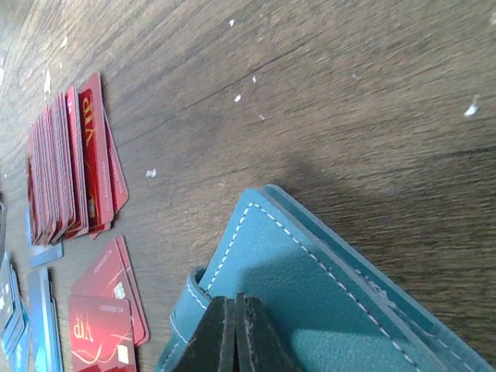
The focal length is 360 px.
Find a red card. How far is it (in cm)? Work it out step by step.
Position in the image: (100, 209)
Edges: (90, 76), (101, 224)
Size in pixels = sqrt((101 - 90)^2 + (224 - 76)^2) = 148 px
True size: about 8.8 cm
Distance from the camera = focal length * true size / size in pixels = 360 * 8.8 / 148 = 21.4 cm
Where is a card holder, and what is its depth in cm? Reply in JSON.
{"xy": [369, 345], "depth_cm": 7.2}
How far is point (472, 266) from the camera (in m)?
0.074
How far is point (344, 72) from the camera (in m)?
0.095
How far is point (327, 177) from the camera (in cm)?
9.9
